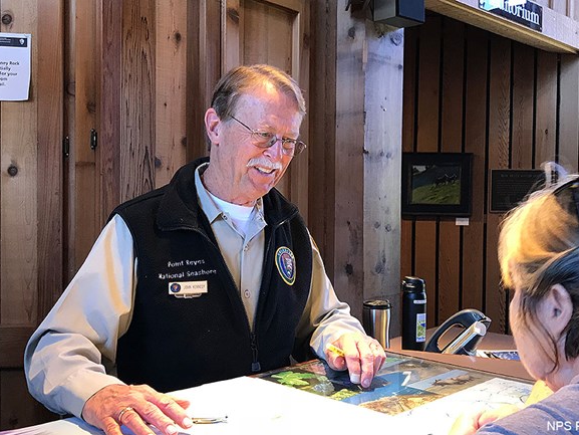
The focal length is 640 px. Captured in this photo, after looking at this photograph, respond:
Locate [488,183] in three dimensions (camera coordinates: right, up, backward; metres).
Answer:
(1.77, 0.30, -5.65)

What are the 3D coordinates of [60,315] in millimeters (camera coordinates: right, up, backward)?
(-601, -259, -1683)

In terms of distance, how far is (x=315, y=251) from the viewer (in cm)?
230

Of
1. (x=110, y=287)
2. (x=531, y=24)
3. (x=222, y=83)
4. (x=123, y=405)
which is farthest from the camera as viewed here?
(x=531, y=24)

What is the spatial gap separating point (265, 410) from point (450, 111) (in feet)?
16.0

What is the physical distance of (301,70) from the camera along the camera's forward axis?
124 inches

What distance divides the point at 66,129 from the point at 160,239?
0.82 m

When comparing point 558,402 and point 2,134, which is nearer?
point 558,402

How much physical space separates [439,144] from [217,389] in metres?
4.65

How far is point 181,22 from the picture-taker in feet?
8.52

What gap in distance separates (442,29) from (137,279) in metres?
4.72

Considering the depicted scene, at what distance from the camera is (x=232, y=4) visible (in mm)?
2751

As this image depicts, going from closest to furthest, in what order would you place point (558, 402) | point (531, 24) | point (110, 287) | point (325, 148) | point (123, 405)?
point (558, 402)
point (123, 405)
point (110, 287)
point (325, 148)
point (531, 24)

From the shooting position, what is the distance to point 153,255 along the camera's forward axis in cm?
184

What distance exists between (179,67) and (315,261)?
99cm

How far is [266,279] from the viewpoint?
201 centimetres

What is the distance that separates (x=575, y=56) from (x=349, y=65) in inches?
114

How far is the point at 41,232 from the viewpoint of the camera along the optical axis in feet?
7.87

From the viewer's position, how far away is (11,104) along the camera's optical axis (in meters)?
2.37

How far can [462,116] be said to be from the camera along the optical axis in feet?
18.7

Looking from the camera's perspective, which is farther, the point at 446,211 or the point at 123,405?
the point at 446,211

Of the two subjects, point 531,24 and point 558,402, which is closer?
point 558,402

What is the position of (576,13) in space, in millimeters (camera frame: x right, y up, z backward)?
(2292, 1627, -5070)
